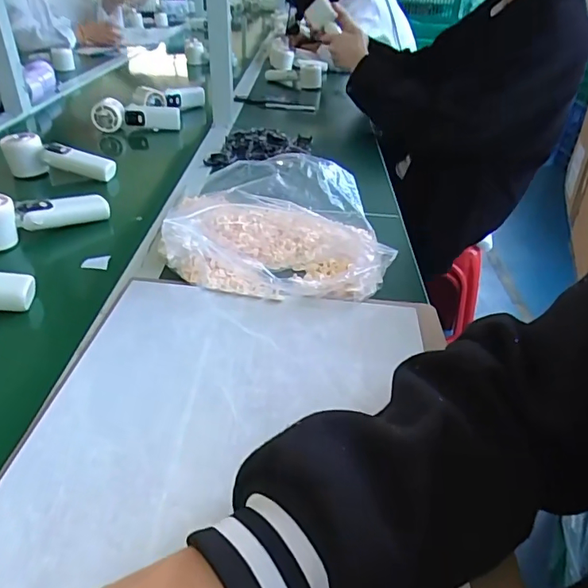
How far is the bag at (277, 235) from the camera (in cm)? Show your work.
Edge pixels: (160, 250), (396, 251)
Actual size ≈ 28.9 cm
Size in the image = √((396 - 160)² + (251 - 250)²) = 236 px
Focal length ≈ 500 px
Depth = focal length · actual size / size in the image = 500 · 28.9 / 236 = 61.2 cm
